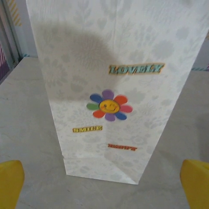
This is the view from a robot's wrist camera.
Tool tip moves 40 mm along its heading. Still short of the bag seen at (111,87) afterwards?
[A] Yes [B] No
A
